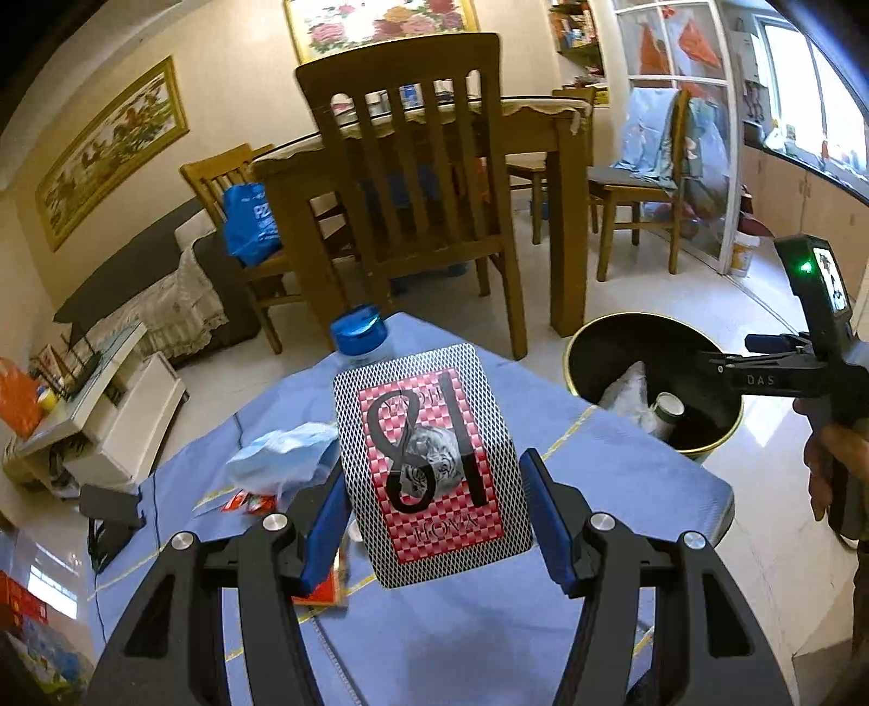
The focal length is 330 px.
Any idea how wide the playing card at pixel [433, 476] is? about 5.6 centimeters
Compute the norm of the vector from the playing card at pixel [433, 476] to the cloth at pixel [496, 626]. about 14.7 centimeters
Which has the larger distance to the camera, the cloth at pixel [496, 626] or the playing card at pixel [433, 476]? the cloth
